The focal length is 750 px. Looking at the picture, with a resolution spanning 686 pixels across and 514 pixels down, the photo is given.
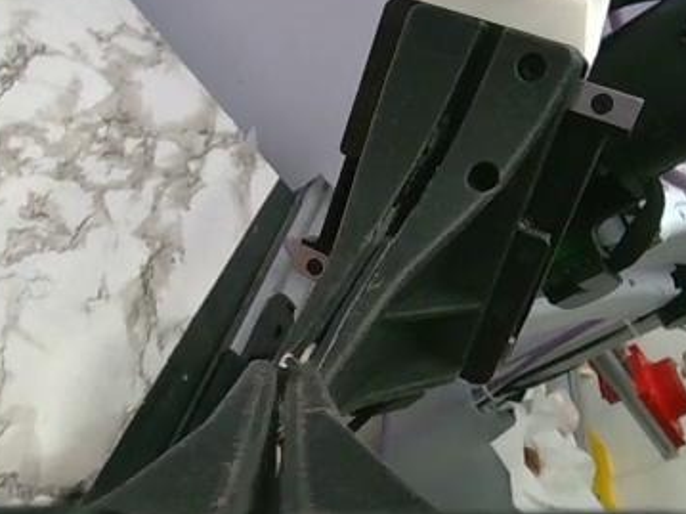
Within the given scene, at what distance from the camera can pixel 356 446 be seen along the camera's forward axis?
0.329 feet

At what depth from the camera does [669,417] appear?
139.4 cm

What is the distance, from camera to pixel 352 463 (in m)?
0.094

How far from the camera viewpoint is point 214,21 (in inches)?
27.76

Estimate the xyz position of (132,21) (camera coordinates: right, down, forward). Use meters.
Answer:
(-0.183, -0.204, 0.649)

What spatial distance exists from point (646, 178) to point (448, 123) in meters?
0.127

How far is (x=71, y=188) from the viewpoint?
483 mm

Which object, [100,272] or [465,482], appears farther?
[465,482]

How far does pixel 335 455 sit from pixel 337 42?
0.642 meters

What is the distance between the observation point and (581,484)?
848 millimetres

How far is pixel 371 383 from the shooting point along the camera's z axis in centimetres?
19.5

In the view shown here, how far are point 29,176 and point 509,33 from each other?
0.350 m

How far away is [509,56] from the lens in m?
0.204

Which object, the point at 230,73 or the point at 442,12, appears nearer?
the point at 442,12

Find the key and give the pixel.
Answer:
(295, 364)

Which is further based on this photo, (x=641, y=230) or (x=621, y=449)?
(x=621, y=449)

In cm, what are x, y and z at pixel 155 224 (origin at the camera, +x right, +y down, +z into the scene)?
(-13.5, -2.3, 53.6)

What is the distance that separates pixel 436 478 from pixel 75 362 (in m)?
0.376
